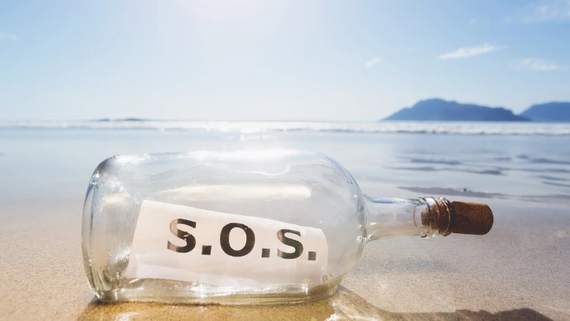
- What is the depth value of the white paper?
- ~27.4 cm.
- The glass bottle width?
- ~8.7 cm.
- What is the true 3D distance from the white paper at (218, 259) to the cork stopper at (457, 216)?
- ~13.9 cm.
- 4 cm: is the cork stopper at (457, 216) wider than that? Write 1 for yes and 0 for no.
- 0
